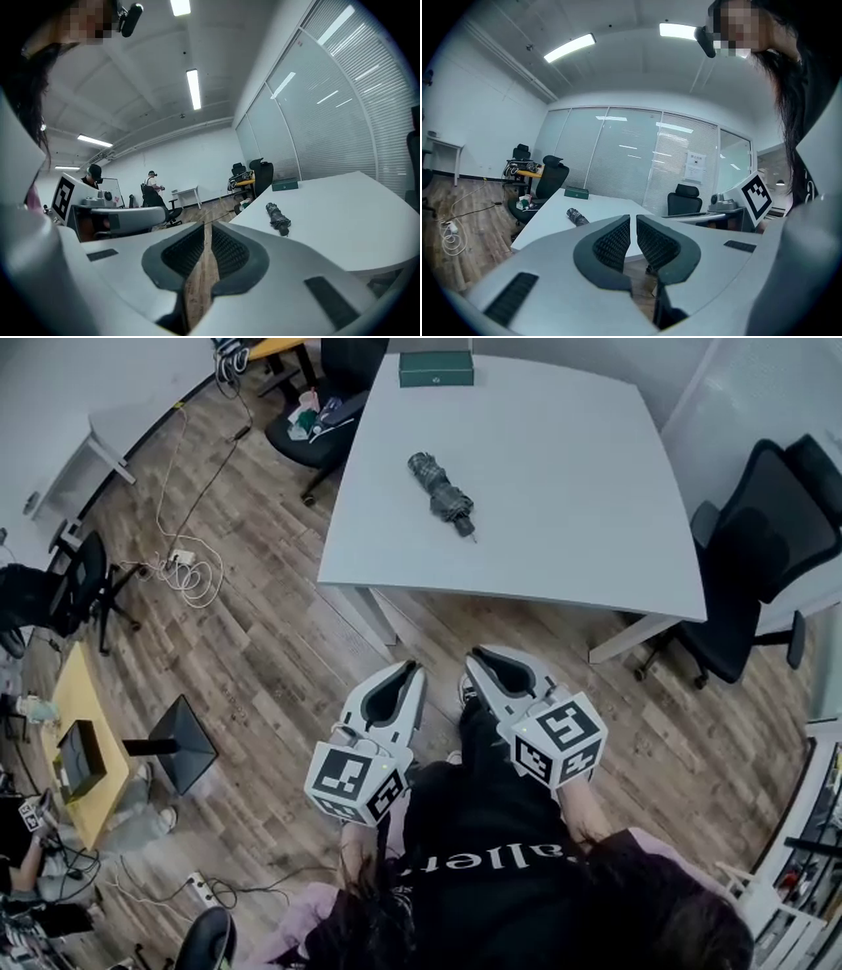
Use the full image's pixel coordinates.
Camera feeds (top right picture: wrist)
### Quick one: depth of the surface at 618,204 in metres? Answer in JSON.
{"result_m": 1.07}

### Please report the distance between the lens and the umbrella @ 577,217. (in metres) Answer in JSON.
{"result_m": 0.47}

### Taking depth into account, what's the distance between the surface at 712,188 and the umbrella @ 577,217 in metres? Answer in JSON.
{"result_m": 1.80}

### Roughly how much farther back than the surface at 712,188 is the surface at 608,133 in metres? Answer in JSON.
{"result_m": 0.41}

### Compute the depth of the surface at 666,200 in camera coordinates. (in metres) Answer in JSON.
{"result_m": 1.42}

### I need to know which of the surface at 562,93 and the surface at 680,85 is farther from the camera. Answer in JSON.
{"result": "surface at 562,93"}

### The surface at 705,88 is how far from the camera in metres? Answer in JSON.
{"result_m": 1.53}

### Please compute the straight-line distance between the surface at 608,133 and the surface at 680,85. (in metres) Answer in JSON.
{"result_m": 1.85}

